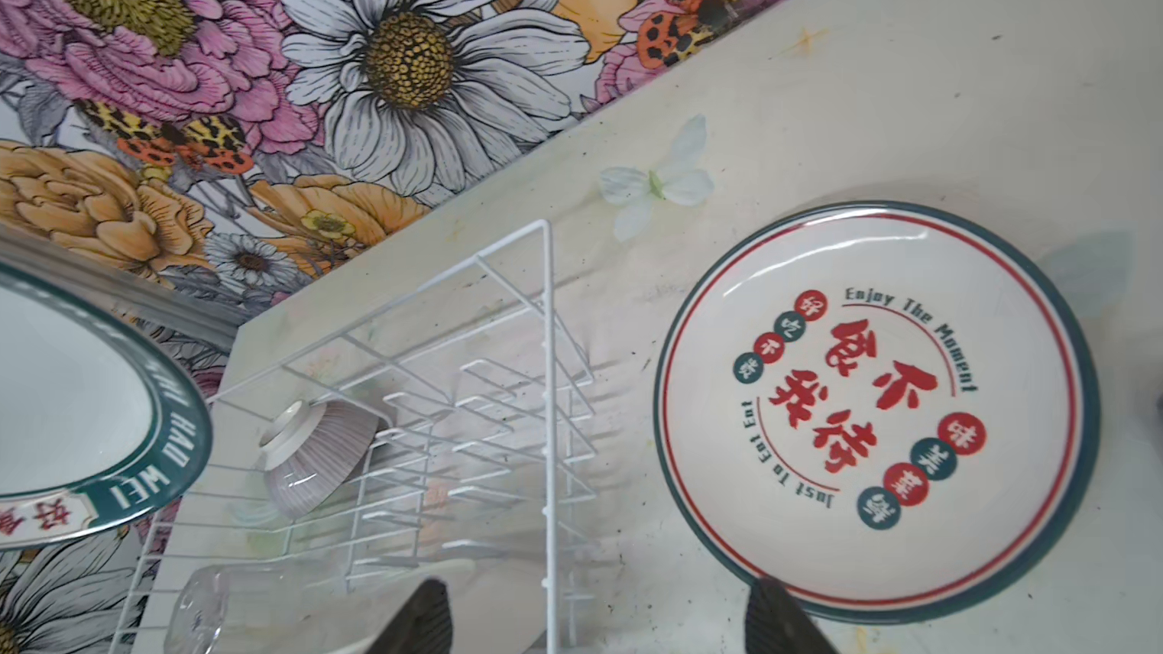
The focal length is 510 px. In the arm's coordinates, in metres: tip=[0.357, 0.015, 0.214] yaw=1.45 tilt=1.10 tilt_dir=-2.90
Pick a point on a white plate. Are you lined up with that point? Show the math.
White plate: at (879, 409)
Spot straight below the gripper: (828, 614)
Error right in the image ≈ 0.040 m
Error up in the image ≈ 0.084 m
Image right, in the arm's axes = (cos(yaw), sin(yaw)) = (cos(1.45), sin(1.45)) = (0.121, 0.993)
Image up, in the arm's axes = (-sin(yaw), cos(yaw)) = (-0.993, 0.121)
Move = error right * image right + error up * image up = 0.040 * (0.121, 0.993) + 0.084 * (-0.993, 0.121) = (-0.079, 0.050) m
Target = tip + move = (0.357, 0.015) + (-0.079, 0.050) = (0.278, 0.065) m
Length of the move = sqrt((-0.079)^2 + 0.050^2) = 0.093 m
Lined up (within 0.02 m)? 0.093 >= 0.02, so no
